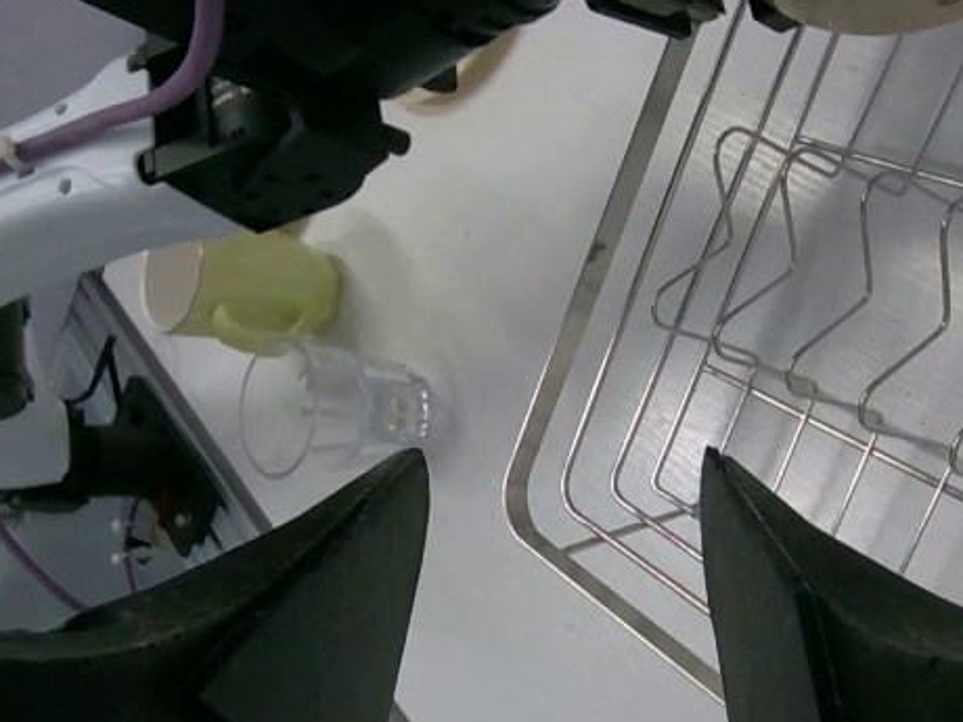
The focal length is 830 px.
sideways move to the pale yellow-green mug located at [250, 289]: 219 millimetres left.
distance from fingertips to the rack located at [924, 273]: 248 millimetres.
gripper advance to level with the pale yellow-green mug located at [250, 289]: 298 millimetres.
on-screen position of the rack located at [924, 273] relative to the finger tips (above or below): Above.
